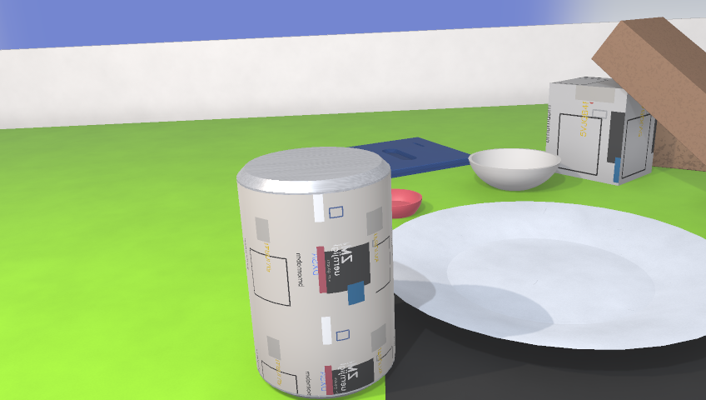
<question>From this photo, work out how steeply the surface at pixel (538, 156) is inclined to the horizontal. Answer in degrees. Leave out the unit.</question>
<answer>67</answer>
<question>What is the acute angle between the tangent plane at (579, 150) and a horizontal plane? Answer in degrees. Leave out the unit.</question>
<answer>90</answer>
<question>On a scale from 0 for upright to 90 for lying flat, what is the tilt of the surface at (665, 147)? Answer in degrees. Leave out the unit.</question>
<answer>0</answer>
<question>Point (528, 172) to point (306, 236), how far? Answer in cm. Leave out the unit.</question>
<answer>35.7</answer>
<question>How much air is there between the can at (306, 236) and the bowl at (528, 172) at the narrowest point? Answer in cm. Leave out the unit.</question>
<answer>27.4</answer>
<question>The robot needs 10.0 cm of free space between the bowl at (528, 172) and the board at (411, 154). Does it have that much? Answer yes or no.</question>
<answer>No</answer>
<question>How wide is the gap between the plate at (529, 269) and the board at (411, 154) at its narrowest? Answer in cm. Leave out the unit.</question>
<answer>16.5</answer>
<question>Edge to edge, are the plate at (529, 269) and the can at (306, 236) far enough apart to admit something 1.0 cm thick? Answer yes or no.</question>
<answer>Yes</answer>
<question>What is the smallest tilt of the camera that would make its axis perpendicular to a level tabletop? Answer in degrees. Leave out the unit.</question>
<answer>72</answer>
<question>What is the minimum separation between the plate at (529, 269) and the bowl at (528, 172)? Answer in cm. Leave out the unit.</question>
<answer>6.5</answer>
